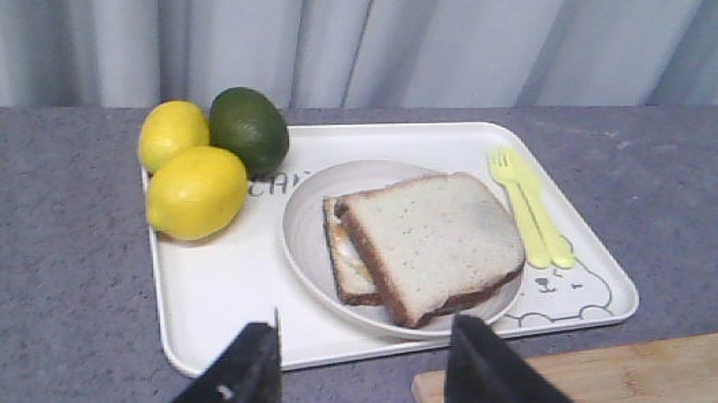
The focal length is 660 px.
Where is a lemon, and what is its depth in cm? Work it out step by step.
Pixel: (198, 192)
Edge pixels: (147, 192), (246, 192)
Span in pixels = 246 - 147 = 99 px
Real span ≈ 7.3 cm
Depth = focal length × real span / span in pixels = 660 × 7.3 / 99 = 48.7 cm
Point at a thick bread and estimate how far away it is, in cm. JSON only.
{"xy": [354, 289], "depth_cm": 48.3}
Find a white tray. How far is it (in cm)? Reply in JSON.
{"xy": [225, 282], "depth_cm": 49.2}
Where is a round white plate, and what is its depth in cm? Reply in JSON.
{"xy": [303, 239], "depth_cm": 54.3}
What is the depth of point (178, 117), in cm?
53.9
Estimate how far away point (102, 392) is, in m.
0.410
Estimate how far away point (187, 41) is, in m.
0.635
